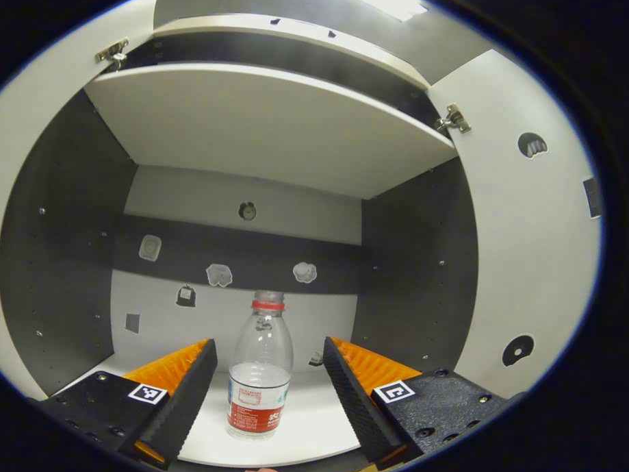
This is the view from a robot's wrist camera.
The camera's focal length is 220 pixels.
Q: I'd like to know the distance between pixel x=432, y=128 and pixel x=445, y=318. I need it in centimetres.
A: Measured point to point, pixel x=432, y=128 and pixel x=445, y=318 are 31.5 centimetres apart.
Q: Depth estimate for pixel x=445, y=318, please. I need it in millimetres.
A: The distance from the camera to pixel x=445, y=318 is 238 millimetres.
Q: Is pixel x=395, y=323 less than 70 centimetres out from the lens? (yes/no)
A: Yes.
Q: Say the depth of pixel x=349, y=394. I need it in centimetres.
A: From where the picture was taken, pixel x=349, y=394 is about 8.4 centimetres away.
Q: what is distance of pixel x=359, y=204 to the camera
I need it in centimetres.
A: The range from the camera to pixel x=359, y=204 is 47.6 centimetres.
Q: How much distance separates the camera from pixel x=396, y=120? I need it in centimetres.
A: The distance from the camera to pixel x=396, y=120 is 21.4 centimetres.
